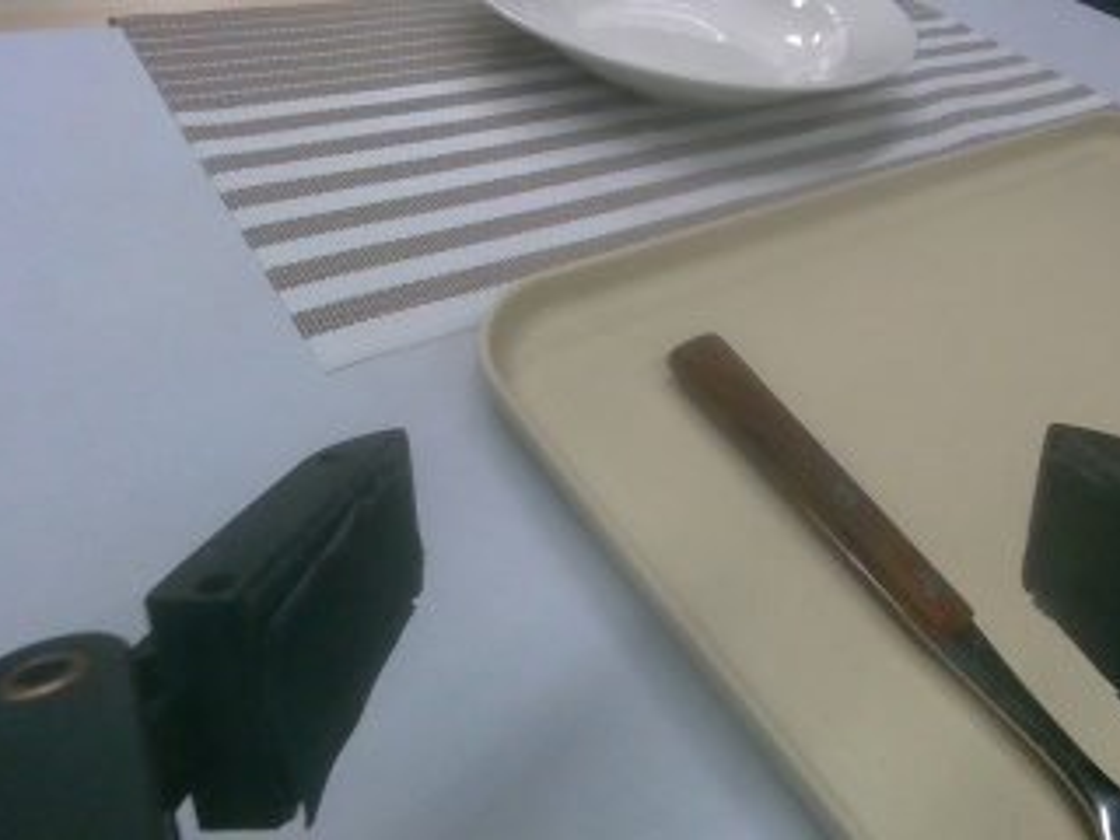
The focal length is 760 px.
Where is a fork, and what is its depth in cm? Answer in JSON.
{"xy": [817, 481], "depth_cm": 18.7}
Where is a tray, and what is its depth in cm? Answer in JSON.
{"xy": [1044, 299], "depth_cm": 27.1}
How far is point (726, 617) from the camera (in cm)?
16.5
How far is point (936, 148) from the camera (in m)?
0.35
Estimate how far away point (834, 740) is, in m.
0.15
